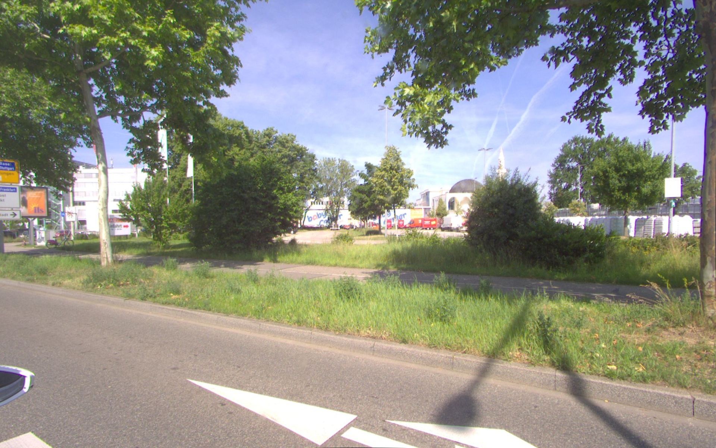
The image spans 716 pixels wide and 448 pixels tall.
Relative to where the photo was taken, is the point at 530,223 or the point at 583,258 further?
the point at 530,223

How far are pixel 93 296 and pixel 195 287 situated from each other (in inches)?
87.9

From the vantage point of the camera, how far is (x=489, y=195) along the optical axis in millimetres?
13704

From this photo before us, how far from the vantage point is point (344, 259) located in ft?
50.4

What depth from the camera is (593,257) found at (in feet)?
36.9

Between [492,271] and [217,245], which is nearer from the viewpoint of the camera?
[492,271]

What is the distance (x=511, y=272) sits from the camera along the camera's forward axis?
11446 millimetres

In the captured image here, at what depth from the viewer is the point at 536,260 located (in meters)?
12.1

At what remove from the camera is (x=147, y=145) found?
51.6 feet

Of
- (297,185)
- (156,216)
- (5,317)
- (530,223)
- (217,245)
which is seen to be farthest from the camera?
(156,216)

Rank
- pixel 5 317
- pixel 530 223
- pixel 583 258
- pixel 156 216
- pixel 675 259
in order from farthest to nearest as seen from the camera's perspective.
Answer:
1. pixel 156 216
2. pixel 530 223
3. pixel 583 258
4. pixel 675 259
5. pixel 5 317

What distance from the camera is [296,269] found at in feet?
44.7

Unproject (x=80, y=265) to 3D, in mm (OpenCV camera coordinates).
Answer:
(-11099, 1312, 14619)

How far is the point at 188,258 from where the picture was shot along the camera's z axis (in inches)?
729

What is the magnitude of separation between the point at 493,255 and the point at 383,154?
12759 millimetres

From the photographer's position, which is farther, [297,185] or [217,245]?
[297,185]

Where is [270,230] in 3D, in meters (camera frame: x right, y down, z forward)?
(-4.68, 0.01, 19.62)

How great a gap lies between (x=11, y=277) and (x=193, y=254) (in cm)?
866

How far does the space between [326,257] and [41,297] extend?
30.3 feet

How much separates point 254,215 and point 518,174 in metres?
12.8

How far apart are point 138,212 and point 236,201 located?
9999mm

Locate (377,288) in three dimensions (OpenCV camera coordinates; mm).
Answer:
(386, 1087, 7232)

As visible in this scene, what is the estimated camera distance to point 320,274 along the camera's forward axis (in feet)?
40.2
